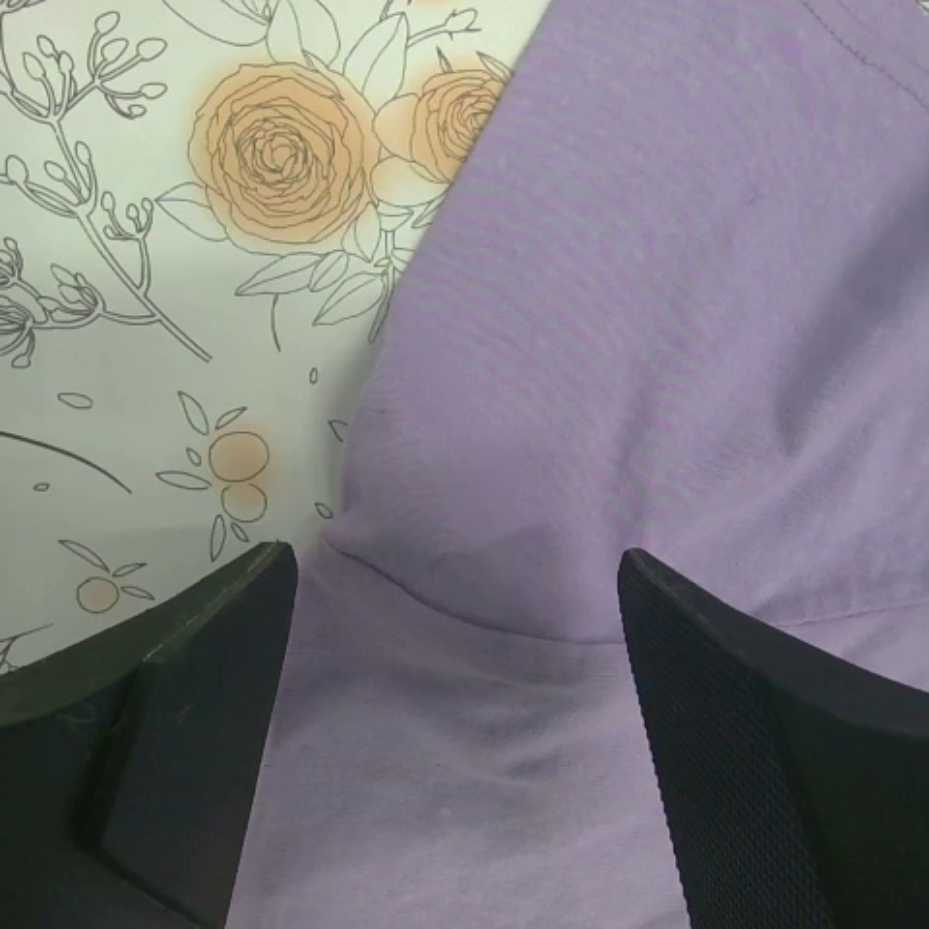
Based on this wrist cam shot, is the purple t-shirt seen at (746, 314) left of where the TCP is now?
No
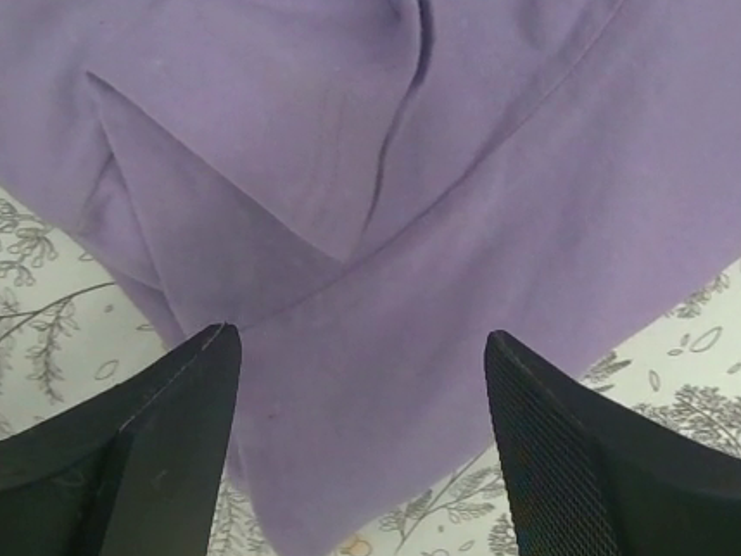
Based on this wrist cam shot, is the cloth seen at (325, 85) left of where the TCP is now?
Yes
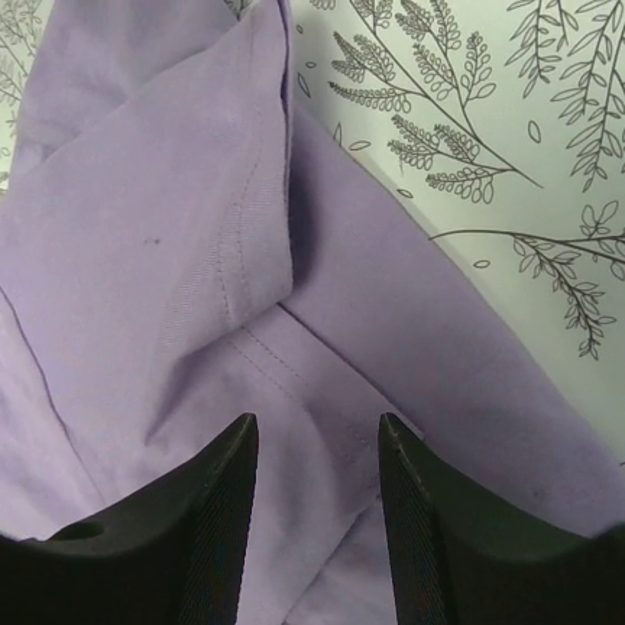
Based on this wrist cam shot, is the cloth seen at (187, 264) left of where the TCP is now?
Yes
